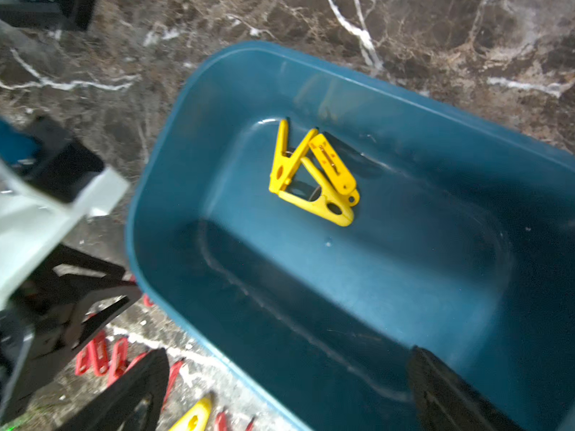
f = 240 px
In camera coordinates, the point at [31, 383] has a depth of 5.1 inches.
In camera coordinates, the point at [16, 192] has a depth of 4.7 inches.
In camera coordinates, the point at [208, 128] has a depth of 7.3 inches.
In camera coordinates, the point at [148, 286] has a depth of 6.1 inches.
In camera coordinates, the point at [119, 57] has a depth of 10.7 inches.
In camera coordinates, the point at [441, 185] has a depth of 6.6 inches.
